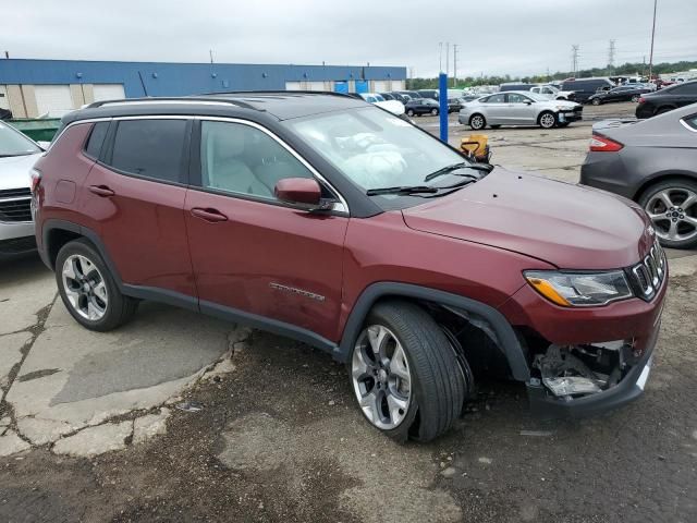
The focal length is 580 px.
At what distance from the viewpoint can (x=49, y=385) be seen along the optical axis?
3.77 m

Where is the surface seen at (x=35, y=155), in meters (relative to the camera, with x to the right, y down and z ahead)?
(-3.67, -1.24, 6.76)

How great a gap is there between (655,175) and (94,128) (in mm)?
4976

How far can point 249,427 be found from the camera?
10.3 feet

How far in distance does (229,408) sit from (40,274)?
3.90 meters

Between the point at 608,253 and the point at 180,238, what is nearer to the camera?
the point at 608,253

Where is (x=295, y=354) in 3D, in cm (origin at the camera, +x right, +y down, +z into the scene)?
(-36, 64, 394)

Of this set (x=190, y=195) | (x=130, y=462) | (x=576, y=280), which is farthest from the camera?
(x=190, y=195)

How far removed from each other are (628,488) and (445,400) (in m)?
0.87

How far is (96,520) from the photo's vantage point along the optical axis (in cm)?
253

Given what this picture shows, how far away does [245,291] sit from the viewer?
11.1 ft

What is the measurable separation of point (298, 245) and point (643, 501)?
1.97 meters

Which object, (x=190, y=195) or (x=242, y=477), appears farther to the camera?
(x=190, y=195)

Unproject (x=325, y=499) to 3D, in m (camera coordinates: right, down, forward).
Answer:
(-0.10, 1.07, 2.59)

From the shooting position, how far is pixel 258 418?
127 inches

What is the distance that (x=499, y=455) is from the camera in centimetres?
280

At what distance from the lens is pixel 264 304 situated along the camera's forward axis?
3.34 metres

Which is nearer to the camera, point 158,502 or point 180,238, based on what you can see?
point 158,502

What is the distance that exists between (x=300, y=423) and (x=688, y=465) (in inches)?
74.7

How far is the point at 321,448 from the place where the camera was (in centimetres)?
294

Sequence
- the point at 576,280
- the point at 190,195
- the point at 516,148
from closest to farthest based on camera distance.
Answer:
1. the point at 576,280
2. the point at 190,195
3. the point at 516,148

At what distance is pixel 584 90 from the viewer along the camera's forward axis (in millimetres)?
37156

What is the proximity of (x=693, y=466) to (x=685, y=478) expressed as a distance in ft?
0.36
